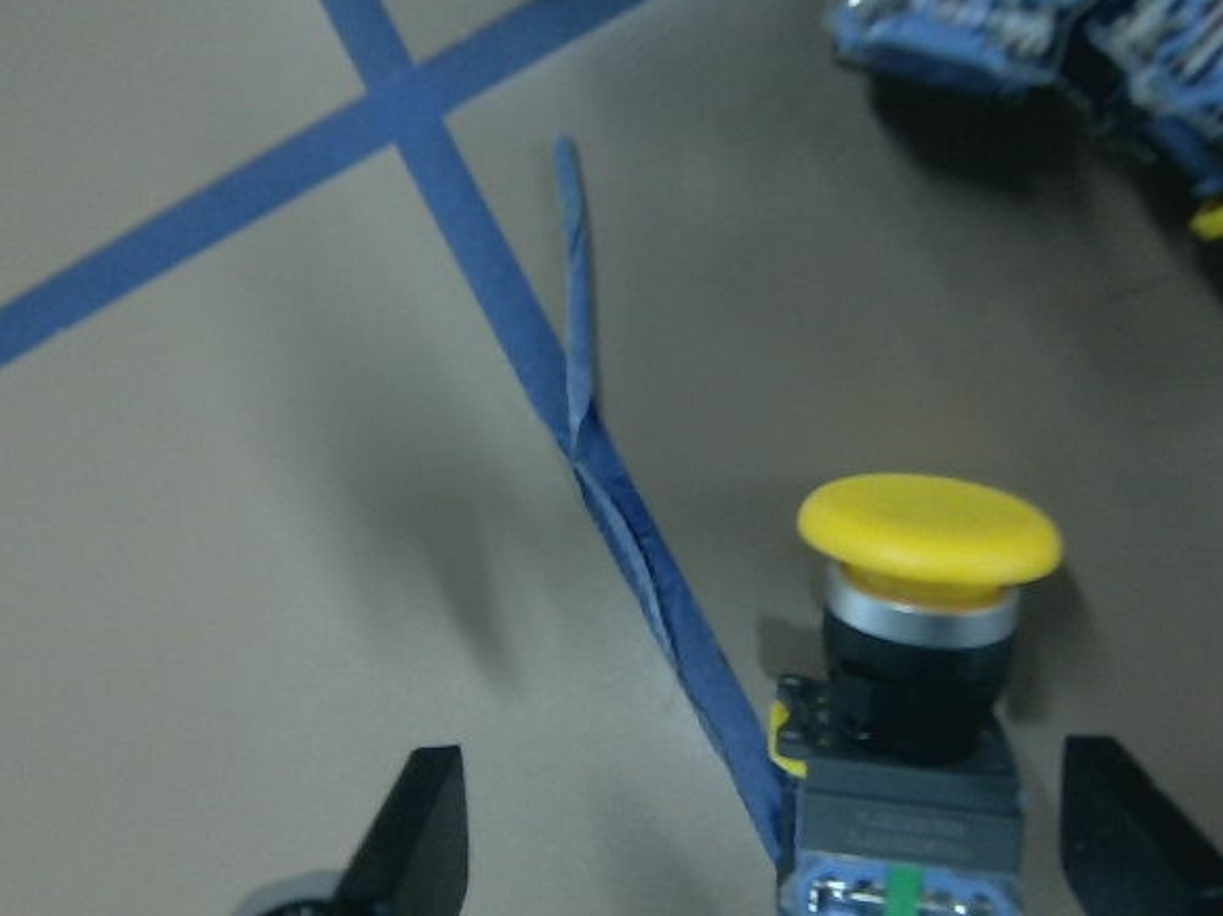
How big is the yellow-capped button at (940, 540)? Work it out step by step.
Physical size ≈ 3.9 cm
Endpoints: (799, 525), (1061, 553)
Size in pixels = √((1061 - 799)² + (553 - 525)²) = 263 px
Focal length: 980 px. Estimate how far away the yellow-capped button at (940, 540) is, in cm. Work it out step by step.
Distance from the camera = focal length × physical size / size in pixels = 980 × 3.9 / 263 = 14.5 cm
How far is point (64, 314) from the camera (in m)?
0.188
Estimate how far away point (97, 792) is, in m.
0.200
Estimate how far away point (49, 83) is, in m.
0.182
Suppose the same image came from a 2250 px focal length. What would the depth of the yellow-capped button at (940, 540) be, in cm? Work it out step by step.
Distance from the camera = focal length × physical size / size in pixels = 2250 × 3.9 / 263 = 33.4 cm
